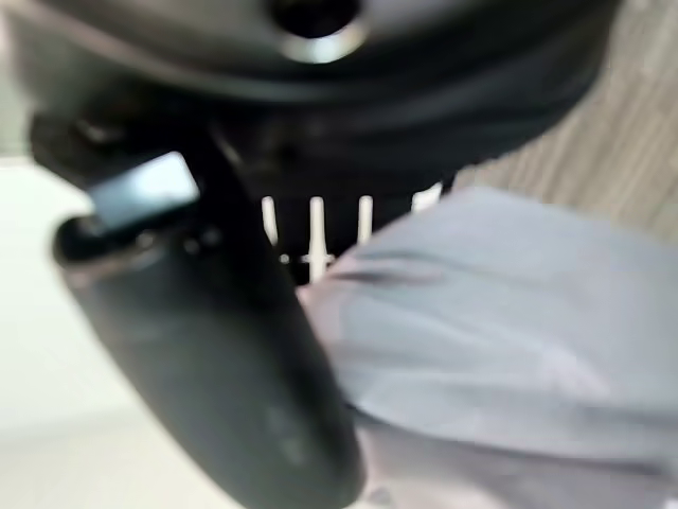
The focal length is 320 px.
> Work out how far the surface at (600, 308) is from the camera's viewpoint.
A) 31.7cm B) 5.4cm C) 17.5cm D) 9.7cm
D)
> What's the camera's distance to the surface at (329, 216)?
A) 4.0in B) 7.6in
A)
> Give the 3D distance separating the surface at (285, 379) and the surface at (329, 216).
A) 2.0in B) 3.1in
A)
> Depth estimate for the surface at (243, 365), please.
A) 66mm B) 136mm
A)
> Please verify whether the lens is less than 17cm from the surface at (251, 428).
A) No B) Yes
B)
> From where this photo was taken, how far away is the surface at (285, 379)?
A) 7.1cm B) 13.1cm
A)
